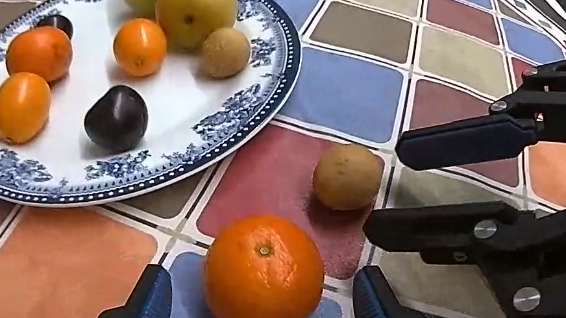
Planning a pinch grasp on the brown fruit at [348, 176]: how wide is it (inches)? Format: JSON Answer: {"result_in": 1.1}
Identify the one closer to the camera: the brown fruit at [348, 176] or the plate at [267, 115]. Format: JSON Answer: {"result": "brown fruit"}
